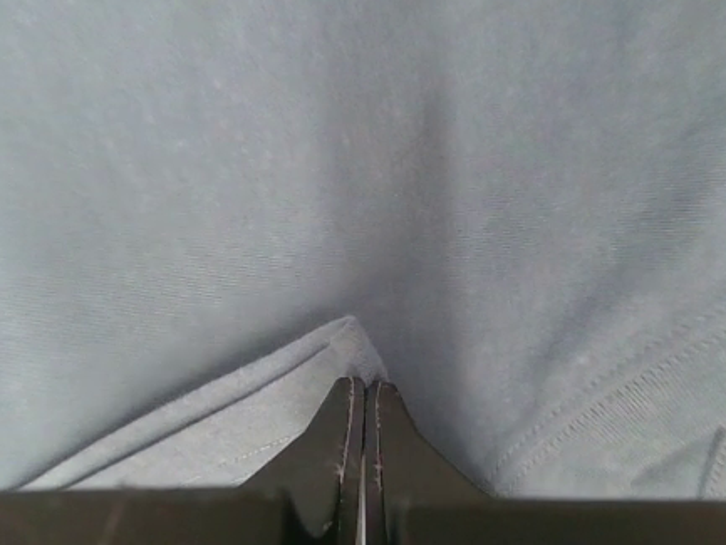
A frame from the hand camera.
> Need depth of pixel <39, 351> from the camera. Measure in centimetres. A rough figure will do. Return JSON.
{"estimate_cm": 19}
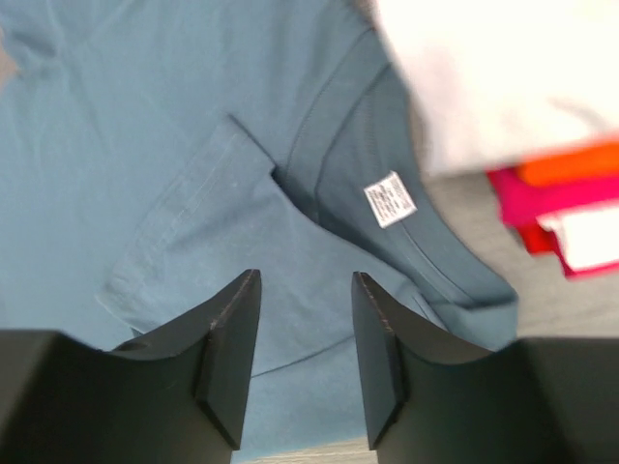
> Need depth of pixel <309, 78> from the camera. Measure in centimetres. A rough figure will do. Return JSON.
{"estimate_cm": 24}
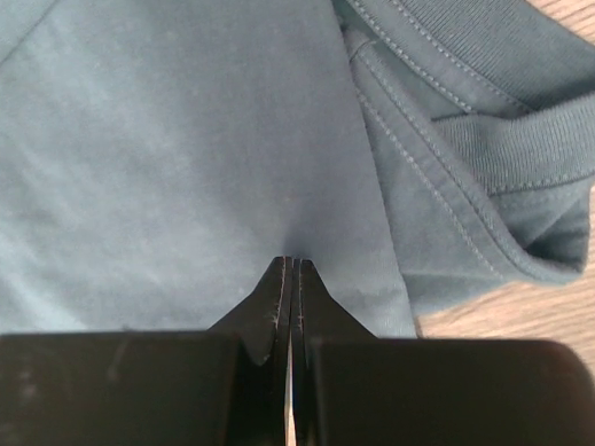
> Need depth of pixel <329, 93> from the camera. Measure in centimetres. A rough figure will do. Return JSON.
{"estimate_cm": 13}
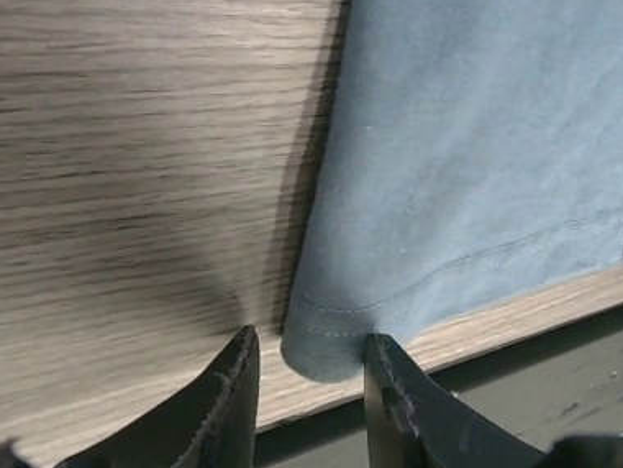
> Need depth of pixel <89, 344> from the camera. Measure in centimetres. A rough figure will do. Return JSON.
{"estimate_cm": 13}
